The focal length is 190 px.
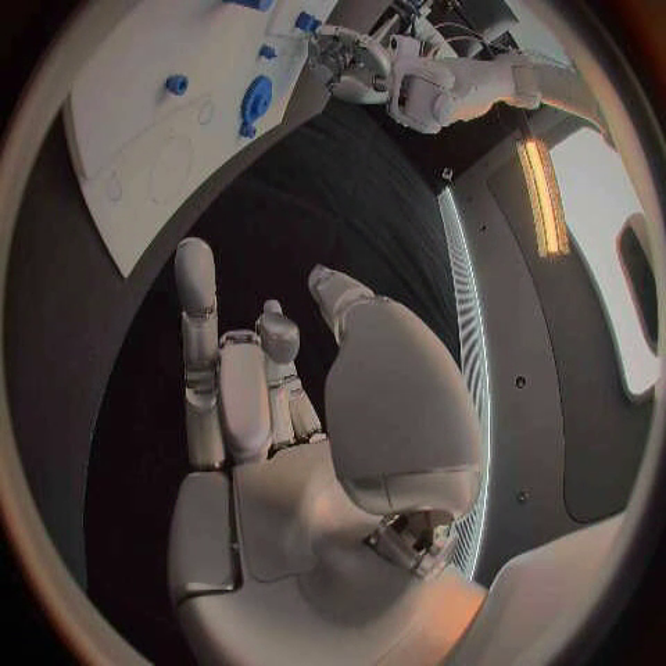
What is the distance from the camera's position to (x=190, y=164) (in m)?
0.146

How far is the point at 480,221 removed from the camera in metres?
1.783

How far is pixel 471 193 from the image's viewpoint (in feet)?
6.534

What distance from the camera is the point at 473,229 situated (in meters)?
1.879

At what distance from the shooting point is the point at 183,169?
0.141m

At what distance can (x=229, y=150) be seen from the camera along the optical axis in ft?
0.685
